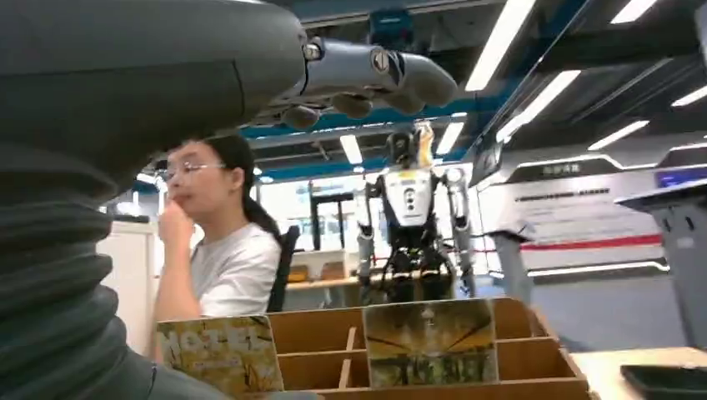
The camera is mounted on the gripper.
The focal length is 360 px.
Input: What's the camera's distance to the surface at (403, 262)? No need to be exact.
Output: It's about 2.0 metres away.
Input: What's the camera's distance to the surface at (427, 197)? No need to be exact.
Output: It's about 1.9 metres away.
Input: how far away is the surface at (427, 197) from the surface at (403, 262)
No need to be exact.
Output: That's roughly 0.4 metres.
